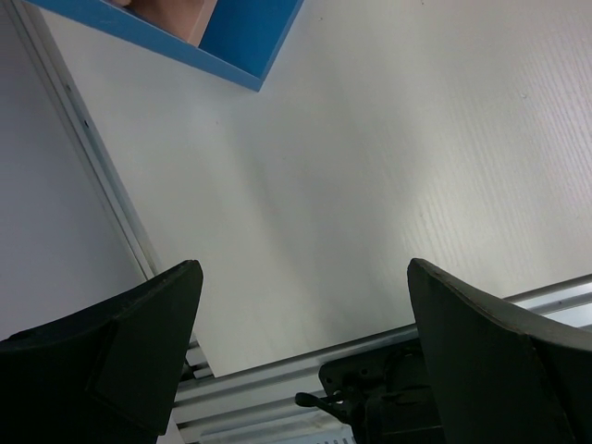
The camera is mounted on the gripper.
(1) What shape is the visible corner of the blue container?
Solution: It is a roughly square, right-angled corner.
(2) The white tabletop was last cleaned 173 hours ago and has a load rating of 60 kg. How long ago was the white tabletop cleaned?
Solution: 173 hours ago
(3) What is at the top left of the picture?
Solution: A blue open container
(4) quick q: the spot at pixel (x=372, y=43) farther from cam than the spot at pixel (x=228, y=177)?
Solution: nope
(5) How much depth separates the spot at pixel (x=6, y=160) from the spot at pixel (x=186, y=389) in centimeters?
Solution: 7.2 cm
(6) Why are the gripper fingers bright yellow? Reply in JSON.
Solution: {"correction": "The gripper fingers are not yellow; they are black."}
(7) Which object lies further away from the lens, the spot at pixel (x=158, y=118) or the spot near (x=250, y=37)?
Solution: the spot at pixel (x=158, y=118)
